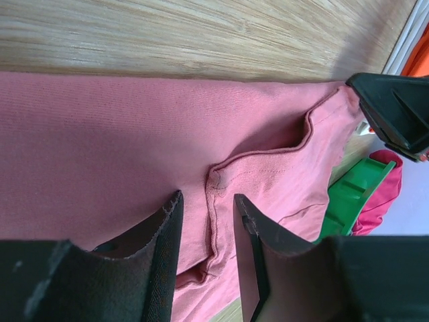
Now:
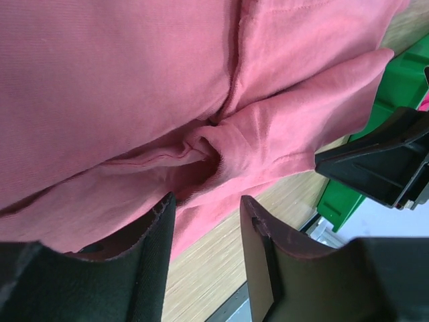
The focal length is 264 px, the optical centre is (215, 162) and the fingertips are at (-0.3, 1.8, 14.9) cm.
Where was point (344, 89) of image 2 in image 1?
[301, 225]
